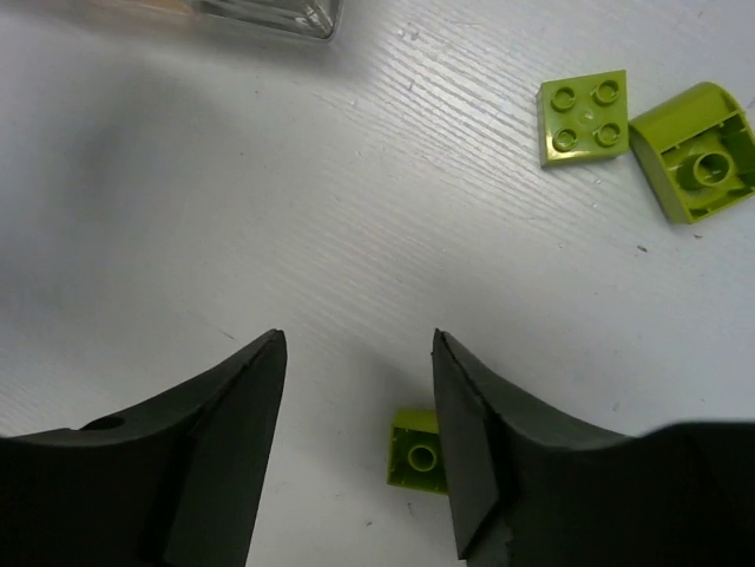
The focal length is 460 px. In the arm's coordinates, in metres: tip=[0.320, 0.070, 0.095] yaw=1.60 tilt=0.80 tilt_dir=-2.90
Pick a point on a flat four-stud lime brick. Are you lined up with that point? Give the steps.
Flat four-stud lime brick: pixel (583, 115)
Spot straight below the gripper: (400, 306)
Offset right in the picture: about 0.075 m
Offset up in the picture: about 0.083 m
Picture right, in the arm's axes = (cos(yaw), sin(yaw)) = (cos(1.60), sin(1.60)) = (-0.029, 1.000)
Picture up, in the arm's axes = (-sin(yaw), cos(yaw)) = (-1.000, -0.029)
Move = offset right * picture right + offset up * picture up = 0.075 * (-0.029, 1.000) + 0.083 * (-1.000, -0.029) = (-0.085, 0.073) m
Target = tip + move = (0.320, 0.070) + (-0.085, 0.073) = (0.235, 0.143) m
Distance to move = sqrt((-0.085)^2 + 0.073^2) = 0.112 m
Lined up (within 0.02 m)? 0.112 >= 0.02, so no
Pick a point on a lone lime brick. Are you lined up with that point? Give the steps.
Lone lime brick: pixel (415, 449)
Spot straight below the gripper: (400, 306)
Offset right in the picture: about 0.011 m
Offset up in the picture: about -0.065 m
Picture right, in the arm's axes = (cos(yaw), sin(yaw)) = (cos(1.60), sin(1.60)) = (-0.029, 1.000)
Picture up, in the arm's axes = (-sin(yaw), cos(yaw)) = (-1.000, -0.029)
Move = offset right * picture right + offset up * picture up = 0.011 * (-0.029, 1.000) + (-0.065) * (-1.000, -0.029) = (0.065, 0.013) m
Target = tip + move = (0.320, 0.070) + (0.065, 0.013) = (0.385, 0.083) m
Distance to move = sqrt(0.065^2 + 0.013^2) = 0.066 m
Lined up (within 0.02 m)? 0.066 >= 0.02, so no
